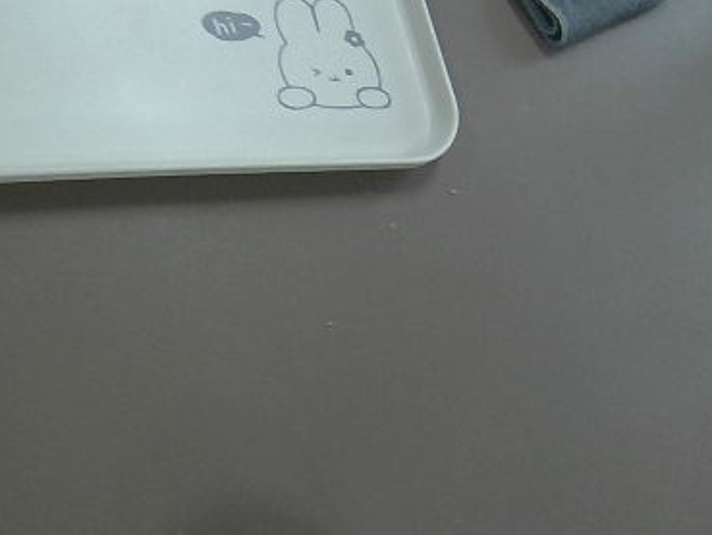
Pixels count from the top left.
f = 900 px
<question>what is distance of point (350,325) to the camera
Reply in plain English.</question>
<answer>Point (350,325) sits 382 mm from the camera.</answer>
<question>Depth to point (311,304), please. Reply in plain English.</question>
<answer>From where the picture was taken, point (311,304) is about 378 mm away.</answer>
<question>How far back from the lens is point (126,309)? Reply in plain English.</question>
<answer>The estimated depth of point (126,309) from the camera is 341 mm.</answer>
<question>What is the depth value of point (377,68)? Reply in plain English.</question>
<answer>Relative to the camera, point (377,68) sits at a depth of 443 mm.</answer>
